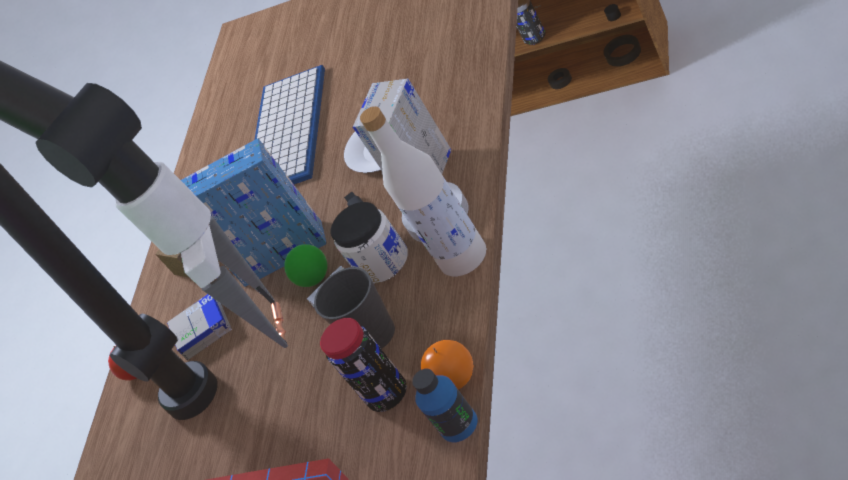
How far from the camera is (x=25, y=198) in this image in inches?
57.90

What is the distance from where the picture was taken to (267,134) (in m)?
2.152

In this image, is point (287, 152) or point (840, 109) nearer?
point (287, 152)

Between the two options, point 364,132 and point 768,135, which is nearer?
point 364,132

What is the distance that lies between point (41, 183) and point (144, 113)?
0.433 meters

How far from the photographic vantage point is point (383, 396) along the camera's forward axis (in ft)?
5.210

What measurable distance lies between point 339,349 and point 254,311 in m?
0.323

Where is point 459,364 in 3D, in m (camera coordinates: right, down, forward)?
(0.046, 0.163, 1.546)

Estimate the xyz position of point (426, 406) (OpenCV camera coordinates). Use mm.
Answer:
(3, 209, 1481)

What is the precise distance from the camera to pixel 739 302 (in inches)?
97.99

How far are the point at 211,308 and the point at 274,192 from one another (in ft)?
0.726

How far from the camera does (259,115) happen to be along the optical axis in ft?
7.253

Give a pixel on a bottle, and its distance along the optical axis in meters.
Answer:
[444, 406], 1.478 meters

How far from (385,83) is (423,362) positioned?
1.600 feet

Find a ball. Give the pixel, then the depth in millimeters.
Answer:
(305, 265), 1805 millimeters

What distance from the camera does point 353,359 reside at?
153.1cm

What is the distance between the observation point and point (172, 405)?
1.762 meters

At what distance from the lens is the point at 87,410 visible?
10.502ft

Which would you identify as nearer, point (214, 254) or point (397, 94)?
point (214, 254)
